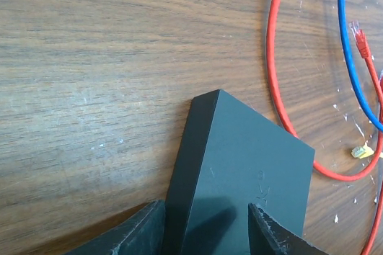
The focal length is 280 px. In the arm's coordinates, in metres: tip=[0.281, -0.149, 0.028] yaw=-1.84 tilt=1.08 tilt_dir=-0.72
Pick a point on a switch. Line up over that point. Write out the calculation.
Switch: at (245, 160)
Where the gripper would land: (205, 208)
Error right in the picture ~ 0.022 m
Error up in the picture ~ 0.026 m
Picture right, in the arm's axes = (cos(yaw), sin(yaw)) = (cos(-1.84), sin(-1.84)) = (-0.266, -0.964)
Picture up, in the arm's axes = (-sin(yaw), cos(yaw)) = (0.964, -0.266)
Move = error right * picture right + error up * picture up = 0.022 * (-0.266, -0.964) + 0.026 * (0.964, -0.266) = (0.019, -0.028) m
Goal = tip + move = (0.281, -0.149) + (0.019, -0.028) = (0.300, -0.177) m
Distance to move = sqrt(0.019**2 + (-0.028)**2) = 0.034 m
Already lined up (within 0.02 m)? 0.034 >= 0.02, so no
